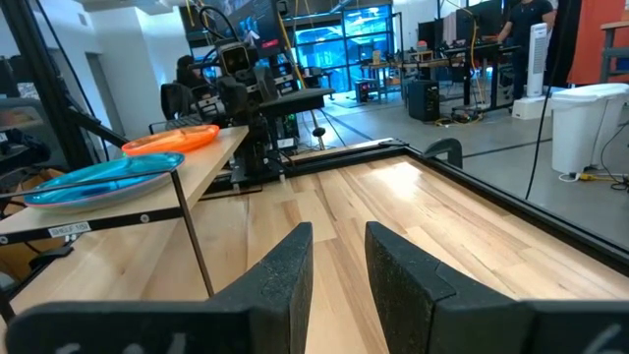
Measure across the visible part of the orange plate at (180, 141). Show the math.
Actual size ≈ 14.5 cm
Edge pixels: (123, 150), (216, 134)
Apparent size = √((216 − 123)² + (150 − 134)²) = 94 px
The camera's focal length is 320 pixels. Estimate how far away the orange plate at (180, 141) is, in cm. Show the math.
Distance = focal length × actual size ÷ apparent size = 320 × 14.5 ÷ 94 = 49.4 cm
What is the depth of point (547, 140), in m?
3.163
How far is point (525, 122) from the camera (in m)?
3.882
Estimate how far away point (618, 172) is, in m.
2.300
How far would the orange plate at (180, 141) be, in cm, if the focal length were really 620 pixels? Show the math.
Distance = focal length × actual size ÷ apparent size = 620 × 14.5 ÷ 94 = 95.6 cm
